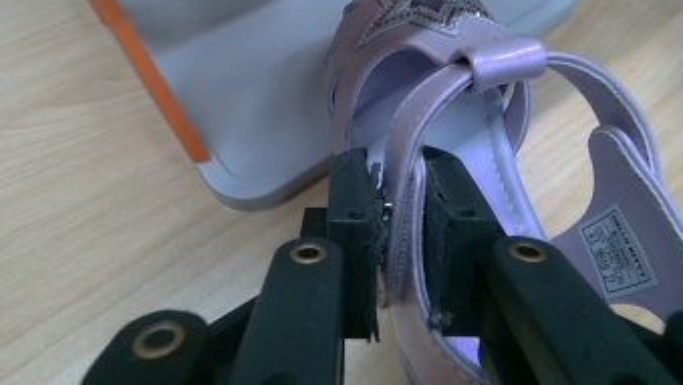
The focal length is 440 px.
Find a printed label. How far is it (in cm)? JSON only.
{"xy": [615, 248], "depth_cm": 11.9}
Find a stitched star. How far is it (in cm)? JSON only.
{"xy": [430, 5], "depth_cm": 12.8}
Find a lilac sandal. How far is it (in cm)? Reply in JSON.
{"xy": [434, 93], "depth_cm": 9.1}
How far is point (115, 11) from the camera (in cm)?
16.1
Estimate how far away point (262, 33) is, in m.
0.24
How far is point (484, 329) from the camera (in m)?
0.07
